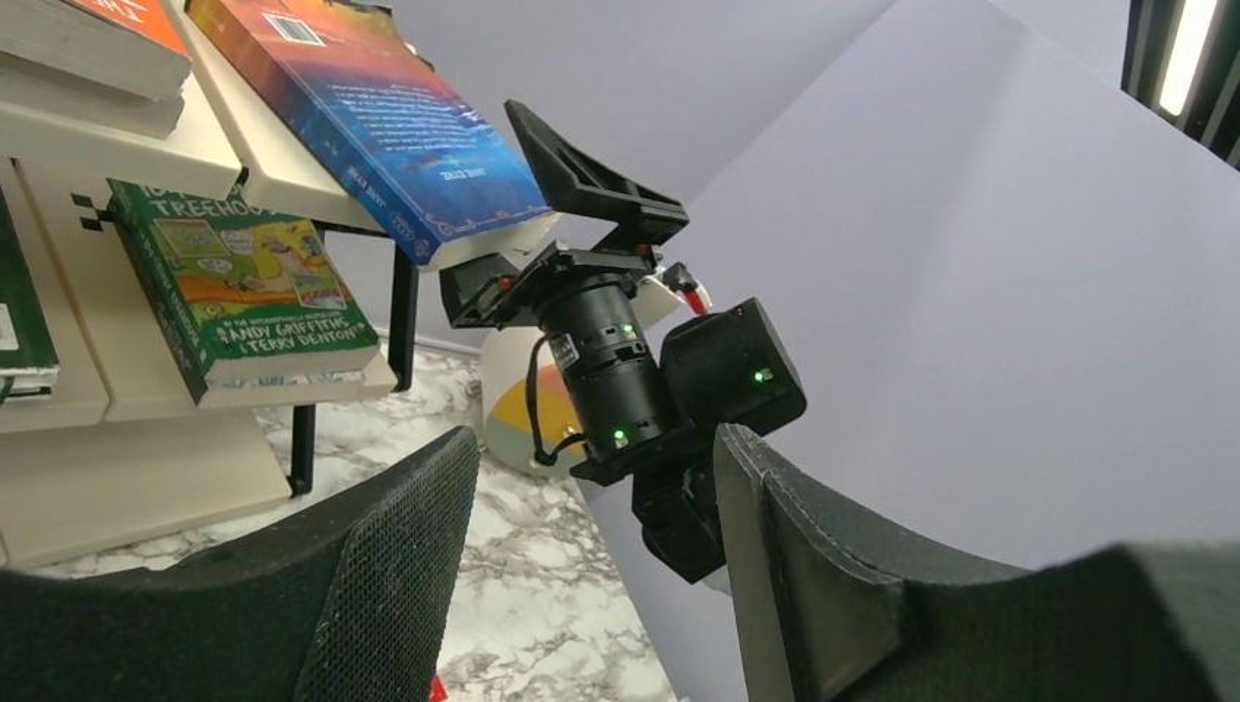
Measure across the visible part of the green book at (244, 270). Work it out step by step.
Physical span: about 14.5 cm
Opposite edges: (156, 311), (319, 236)
Span in the image = sqrt((319 - 156)^2 + (311 - 236)^2) = 179 px
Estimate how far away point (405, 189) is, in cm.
35.9
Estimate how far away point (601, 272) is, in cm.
37.7
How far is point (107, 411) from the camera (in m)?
0.40
